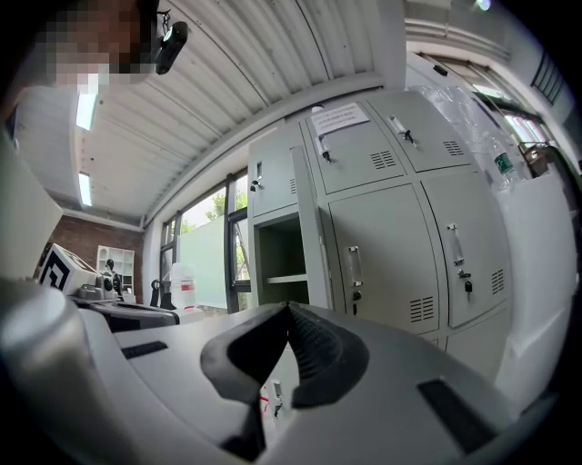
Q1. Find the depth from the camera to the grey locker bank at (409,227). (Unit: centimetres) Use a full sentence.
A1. The distance from the camera to the grey locker bank at (409,227) is 30 cm.

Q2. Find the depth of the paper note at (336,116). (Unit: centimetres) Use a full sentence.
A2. The distance from the camera to the paper note at (336,116) is 45 cm.

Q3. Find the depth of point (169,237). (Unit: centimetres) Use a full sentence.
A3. The distance from the camera to point (169,237) is 254 cm.

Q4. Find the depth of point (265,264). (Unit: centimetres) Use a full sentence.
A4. The distance from the camera to point (265,264) is 53 cm.

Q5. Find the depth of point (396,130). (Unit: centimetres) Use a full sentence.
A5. The distance from the camera to point (396,130) is 35 cm.

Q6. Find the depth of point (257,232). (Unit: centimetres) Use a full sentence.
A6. The distance from the camera to point (257,232) is 53 cm.

